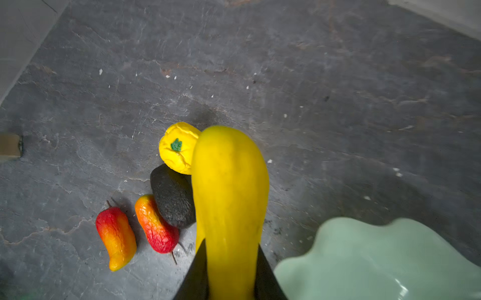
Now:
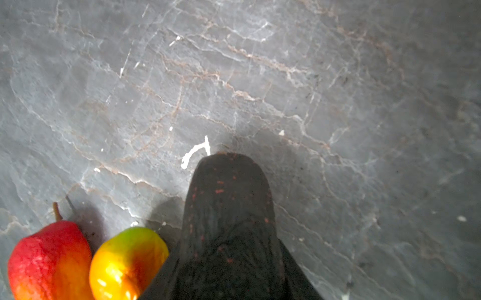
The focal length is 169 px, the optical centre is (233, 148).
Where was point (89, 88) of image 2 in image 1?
[118, 146]
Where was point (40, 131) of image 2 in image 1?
[94, 171]
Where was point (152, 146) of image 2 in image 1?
[150, 164]
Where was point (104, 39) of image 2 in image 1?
[123, 125]
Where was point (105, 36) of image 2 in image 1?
[123, 124]
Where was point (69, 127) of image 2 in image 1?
[110, 165]
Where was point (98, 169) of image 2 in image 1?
[126, 180]
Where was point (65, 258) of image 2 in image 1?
[119, 217]
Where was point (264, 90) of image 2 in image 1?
hidden
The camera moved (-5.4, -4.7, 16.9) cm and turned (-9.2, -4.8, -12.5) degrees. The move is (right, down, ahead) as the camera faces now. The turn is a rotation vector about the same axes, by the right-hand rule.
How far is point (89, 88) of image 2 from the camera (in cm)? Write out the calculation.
Match in image 1: (118, 146)
Lens distortion: small
With the camera's turn undone = (118, 146) rotated by (9.2, 4.8, 12.5) degrees = (141, 97)
Disparity in x = 141 - 89 = 52 px
Pixels from centre = 141 - 233 = -92 px
Depth = (focal length · move right - pixels from centre · move ahead) / disparity = (169 · (-5.4) - (-92) · 16.9) / 52 = (-912.6 - (-1554.8)) / 52 = 642.2 / 52 = 12.4 cm
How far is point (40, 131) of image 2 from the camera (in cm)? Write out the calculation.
Match in image 1: (94, 171)
Lens distortion: small
With the camera's turn undone = (94, 171) rotated by (9.2, 4.8, 12.5) degrees = (117, 116)
Disparity in x = 117 - 40 = 77 px
Pixels from centre = 117 - 233 = -116 px
Depth = (focal length · move right - pixels from centre · move ahead) / disparity = (169 · (-5.4) - (-116) · 16.9) / 77 = (-912.6 - (-1960.4)) / 77 = 1047.8 / 77 = 13.6 cm
